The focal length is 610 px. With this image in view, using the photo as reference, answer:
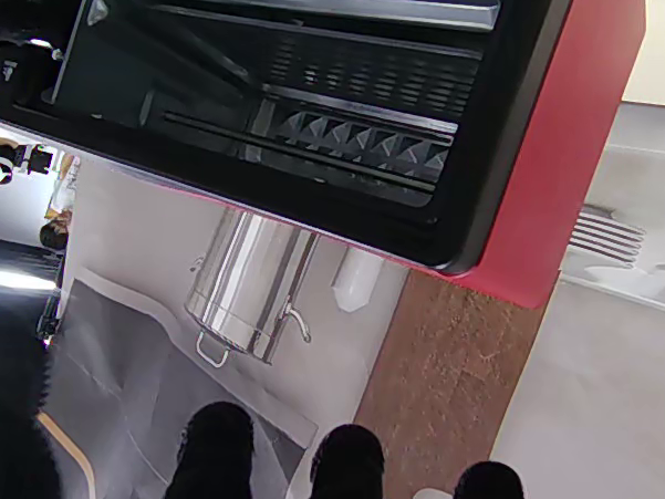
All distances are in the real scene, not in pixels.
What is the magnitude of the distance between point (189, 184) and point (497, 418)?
384mm

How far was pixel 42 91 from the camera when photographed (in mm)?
331

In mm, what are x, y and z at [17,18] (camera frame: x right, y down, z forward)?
(-163, -119, 322)

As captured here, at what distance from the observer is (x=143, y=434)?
0.858 meters

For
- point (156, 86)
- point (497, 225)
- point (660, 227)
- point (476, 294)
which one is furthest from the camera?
point (476, 294)

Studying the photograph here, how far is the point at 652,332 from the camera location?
0.468 m

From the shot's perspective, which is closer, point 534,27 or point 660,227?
point 534,27

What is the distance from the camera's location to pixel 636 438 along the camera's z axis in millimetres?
462

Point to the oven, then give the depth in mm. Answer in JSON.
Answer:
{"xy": [569, 117], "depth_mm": 267}

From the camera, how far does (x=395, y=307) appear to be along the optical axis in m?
0.612

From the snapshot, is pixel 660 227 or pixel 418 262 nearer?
pixel 418 262

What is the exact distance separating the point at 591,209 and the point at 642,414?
0.564 feet

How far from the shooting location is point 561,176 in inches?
11.23

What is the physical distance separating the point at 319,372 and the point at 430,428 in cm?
15.1

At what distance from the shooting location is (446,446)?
54.7 centimetres

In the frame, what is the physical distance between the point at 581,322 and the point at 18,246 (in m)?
4.595

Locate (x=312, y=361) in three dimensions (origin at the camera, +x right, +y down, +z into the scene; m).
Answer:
(-0.022, 0.124, 0.667)

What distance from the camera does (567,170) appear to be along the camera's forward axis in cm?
28.9
